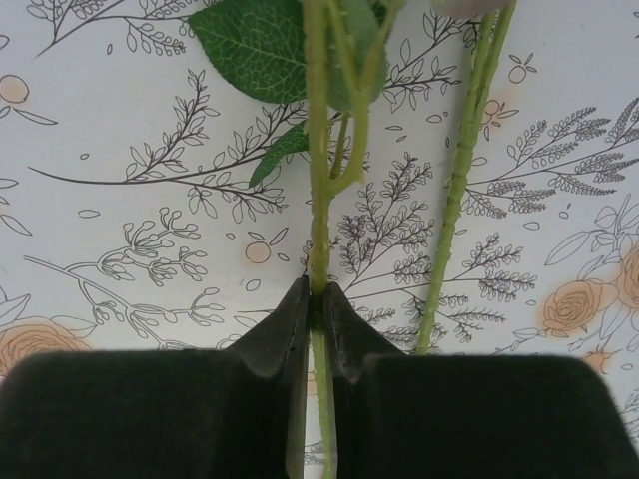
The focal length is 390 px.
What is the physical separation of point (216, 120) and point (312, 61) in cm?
3.6

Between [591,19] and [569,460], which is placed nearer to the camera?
[569,460]

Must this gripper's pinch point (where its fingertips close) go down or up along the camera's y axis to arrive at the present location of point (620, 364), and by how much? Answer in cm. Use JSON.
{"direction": "down", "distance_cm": 4.3}

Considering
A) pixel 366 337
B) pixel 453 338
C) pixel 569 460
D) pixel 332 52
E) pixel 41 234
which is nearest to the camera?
pixel 569 460

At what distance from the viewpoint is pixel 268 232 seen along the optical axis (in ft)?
0.468

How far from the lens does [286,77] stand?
0.391 feet

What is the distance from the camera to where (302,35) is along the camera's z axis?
0.375 ft

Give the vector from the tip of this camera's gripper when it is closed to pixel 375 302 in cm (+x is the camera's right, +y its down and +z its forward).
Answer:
(2.4, 0.7, 1.1)

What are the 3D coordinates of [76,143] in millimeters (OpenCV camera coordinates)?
(-78, -30, 124)

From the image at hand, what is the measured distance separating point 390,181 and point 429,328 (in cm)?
6.4

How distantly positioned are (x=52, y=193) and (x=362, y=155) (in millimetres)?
103

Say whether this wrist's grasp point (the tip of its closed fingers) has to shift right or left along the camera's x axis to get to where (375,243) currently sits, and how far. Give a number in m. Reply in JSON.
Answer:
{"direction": "right", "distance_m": 0.022}

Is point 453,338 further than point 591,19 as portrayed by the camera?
Yes

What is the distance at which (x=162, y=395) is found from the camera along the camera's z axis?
3.2cm

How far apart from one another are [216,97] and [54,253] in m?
0.080

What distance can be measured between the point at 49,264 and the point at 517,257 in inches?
7.01

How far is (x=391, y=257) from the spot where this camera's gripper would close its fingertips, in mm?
31

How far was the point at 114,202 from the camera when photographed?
13.2 cm

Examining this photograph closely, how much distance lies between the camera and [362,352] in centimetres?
7.9

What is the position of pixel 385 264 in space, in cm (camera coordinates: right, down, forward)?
(2.5, 1.1, 15.4)

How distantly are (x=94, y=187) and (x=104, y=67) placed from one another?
38 mm

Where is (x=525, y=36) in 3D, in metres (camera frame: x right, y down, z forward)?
(0.067, -0.066, 0.127)

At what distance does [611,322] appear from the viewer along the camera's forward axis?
179mm

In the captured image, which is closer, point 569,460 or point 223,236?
point 569,460

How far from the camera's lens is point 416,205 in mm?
145

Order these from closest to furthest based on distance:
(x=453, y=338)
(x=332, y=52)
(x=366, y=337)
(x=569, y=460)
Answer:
(x=569, y=460), (x=366, y=337), (x=332, y=52), (x=453, y=338)

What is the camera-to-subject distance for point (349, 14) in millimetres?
107
